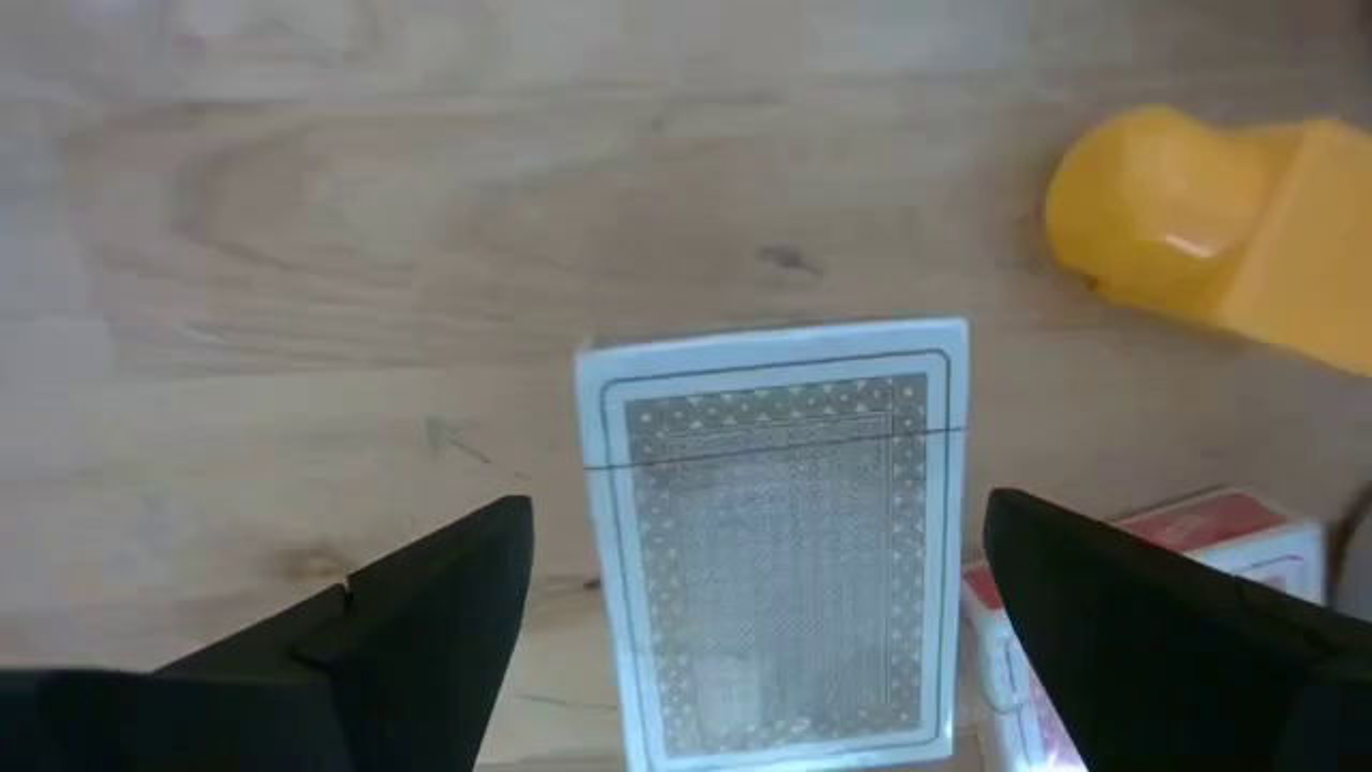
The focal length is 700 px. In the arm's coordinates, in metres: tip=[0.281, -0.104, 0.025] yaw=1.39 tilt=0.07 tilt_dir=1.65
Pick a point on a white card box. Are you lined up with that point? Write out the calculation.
White card box: at (777, 535)
Going straight down, the gripper lands at: (742, 472)
Error right in the image ~ 0.006 m
Error up in the image ~ -0.013 m
Image right, in the arm's axes = (cos(yaw), sin(yaw)) = (cos(1.39), sin(1.39)) = (0.180, 0.984)
Image up, in the arm's axes = (-sin(yaw), cos(yaw)) = (-0.984, 0.180)
Move = error right * image right + error up * image up = 0.006 * (0.180, 0.984) + (-0.013) * (-0.984, 0.180) = (0.014, 0.004) m
New position = tip + move = (0.281, -0.104) + (0.014, 0.004) = (0.295, -0.100) m
Length of the move = sqrt(0.014**2 + 0.004**2) = 0.015 m
Lined up (within 0.02 m)? 0.015 < 0.02, so yes
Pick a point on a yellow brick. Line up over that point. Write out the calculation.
Yellow brick: at (1201, 215)
Going straight down, the gripper lands at: (742, 472)
Error right in the image ~ 0.068 m
Error up in the image ~ 0.045 m
Image right, in the arm's axes = (cos(yaw), sin(yaw)) = (cos(1.39), sin(1.39)) = (0.180, 0.984)
Image up, in the arm's axes = (-sin(yaw), cos(yaw)) = (-0.984, 0.180)
Move = error right * image right + error up * image up = 0.068 * (0.180, 0.984) + 0.045 * (-0.984, 0.180) = (-0.032, 0.075) m
New position = tip + move = (0.281, -0.104) + (-0.032, 0.075) = (0.249, -0.029) m
Length of the move = sqrt((-0.032)**2 + 0.075**2) = 0.082 m
Lined up before moving (within 0.02 m)? 0.082 >= 0.02, so no
